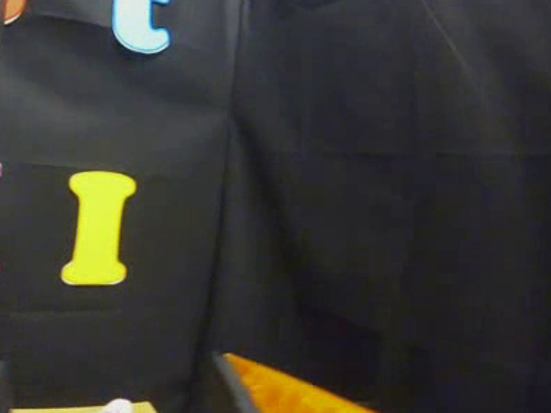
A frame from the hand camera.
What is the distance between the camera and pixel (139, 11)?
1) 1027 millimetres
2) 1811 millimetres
1
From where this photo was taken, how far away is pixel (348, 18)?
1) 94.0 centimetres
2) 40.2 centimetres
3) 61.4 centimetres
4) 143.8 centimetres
1
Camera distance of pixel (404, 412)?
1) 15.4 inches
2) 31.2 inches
2
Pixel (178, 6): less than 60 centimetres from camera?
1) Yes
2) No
2
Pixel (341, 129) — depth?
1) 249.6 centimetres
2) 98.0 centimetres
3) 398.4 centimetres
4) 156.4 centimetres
2
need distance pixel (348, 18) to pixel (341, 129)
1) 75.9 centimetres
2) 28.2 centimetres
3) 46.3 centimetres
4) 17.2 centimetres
2
